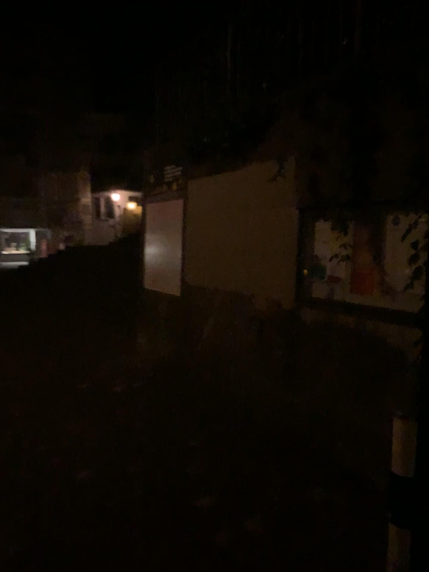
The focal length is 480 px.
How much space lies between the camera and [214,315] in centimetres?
406

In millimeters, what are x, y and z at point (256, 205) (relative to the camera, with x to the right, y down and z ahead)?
(317, -541, 3518)

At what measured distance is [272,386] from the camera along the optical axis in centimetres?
337

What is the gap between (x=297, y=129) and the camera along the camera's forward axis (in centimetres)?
291

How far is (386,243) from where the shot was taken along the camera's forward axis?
2555mm

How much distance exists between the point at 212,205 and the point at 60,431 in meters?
2.14

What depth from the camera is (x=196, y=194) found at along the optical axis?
14.3 ft

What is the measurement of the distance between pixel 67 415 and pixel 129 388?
2.33 feet

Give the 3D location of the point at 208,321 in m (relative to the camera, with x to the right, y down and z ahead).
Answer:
(-0.05, 0.36, 4.17)

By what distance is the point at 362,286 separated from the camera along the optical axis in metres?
2.70

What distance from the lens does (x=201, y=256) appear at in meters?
4.27

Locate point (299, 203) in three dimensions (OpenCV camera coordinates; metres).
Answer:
(0.55, -0.49, 3.10)

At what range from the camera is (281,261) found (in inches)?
129

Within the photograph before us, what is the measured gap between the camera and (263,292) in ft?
11.4
